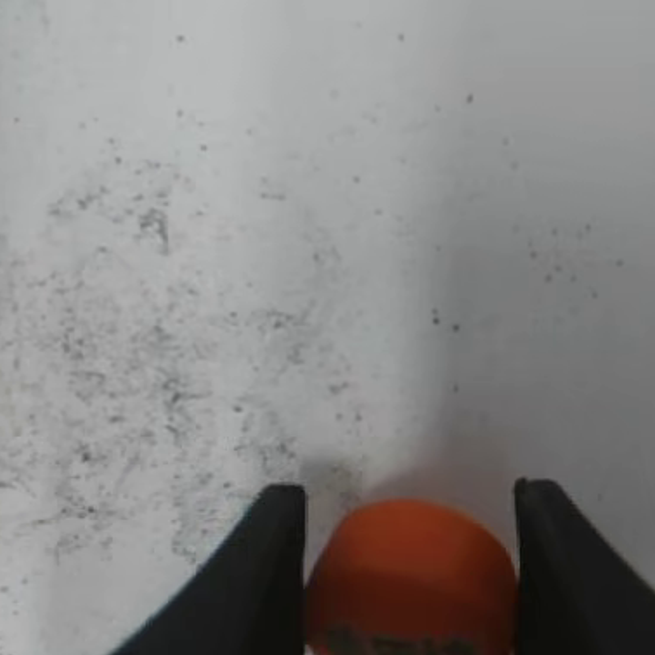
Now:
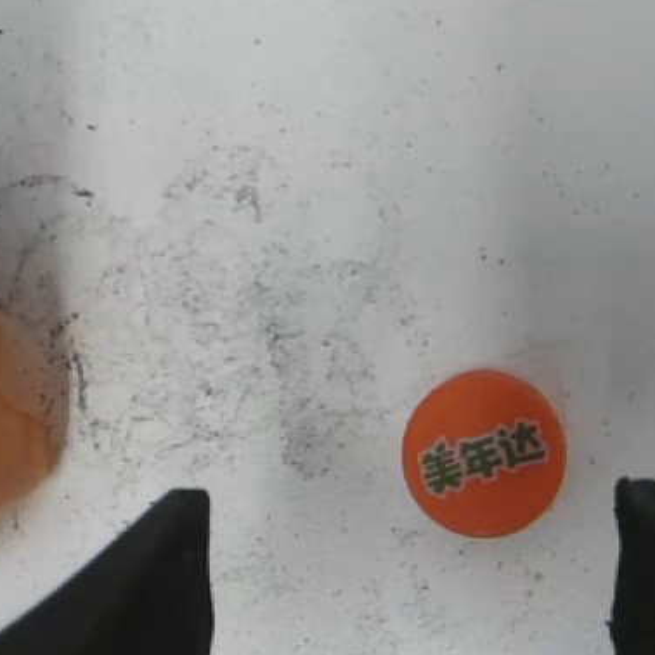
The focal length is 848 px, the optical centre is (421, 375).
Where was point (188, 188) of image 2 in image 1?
[80, 205]
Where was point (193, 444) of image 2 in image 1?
[61, 521]
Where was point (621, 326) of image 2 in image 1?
[592, 416]
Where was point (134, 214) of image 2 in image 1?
[11, 232]
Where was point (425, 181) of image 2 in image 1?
[372, 224]
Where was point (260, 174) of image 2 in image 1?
[172, 197]
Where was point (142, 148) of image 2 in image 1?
[28, 152]
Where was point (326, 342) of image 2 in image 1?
[238, 407]
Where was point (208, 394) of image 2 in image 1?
[86, 459]
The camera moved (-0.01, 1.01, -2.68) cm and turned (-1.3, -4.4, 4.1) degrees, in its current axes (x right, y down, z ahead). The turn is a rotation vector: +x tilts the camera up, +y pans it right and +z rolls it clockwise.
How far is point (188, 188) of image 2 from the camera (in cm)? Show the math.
In image 1: (80, 205)
Lens distortion: small
Without the rotation = (80, 205) rotated by (1.3, 4.4, -4.1) degrees = (141, 212)
Parallax in x = 141 - 188 = -47 px
Pixels from centre = 141 - 421 = -280 px
Depth = (focal length * move right - pixels from centre * move ahead) / parallax = (848 * (-0.01) - (-280) * (-2.68)) / (-47) = (-8.48 - 750.4) / (-47) = -758.88 / (-47) = 16.1 cm
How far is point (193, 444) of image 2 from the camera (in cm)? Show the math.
In image 1: (61, 521)
Lens distortion: small
Without the rotation = (61, 521) rotated by (1.3, 4.4, -4.1) degrees = (147, 520)
Parallax in y = 520 - 444 = 76 px
Pixels from centre = 520 - 375 = 145 px
Depth = (focal length * move down - pixels from centre * move ahead) / parallax = (848 * 1.01 - 145 * (-2.68)) / 76 = (856.48 - (-388.6)) / 76 = 1245.08 / 76 = 16.4 cm
